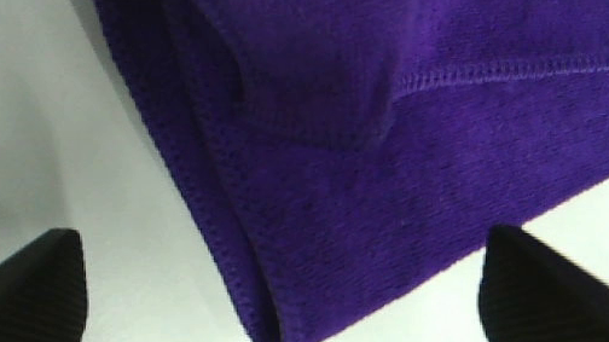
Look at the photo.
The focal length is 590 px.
Would the hand remain short of the towel at column 383, row 67 following a 83 millimetres forward move along its axis?
no
Which side of the fingers is the towel at column 383, row 67 on, and how far over (millimeters)? Roughly is fine.
My estimate is 25 millimetres right.
How far should the fingers shift up or down, in the wrist frame, to be in line with the towel at column 383, row 67 (millimeters)? Roughly is fine.
Nudge it 31 millimetres up.
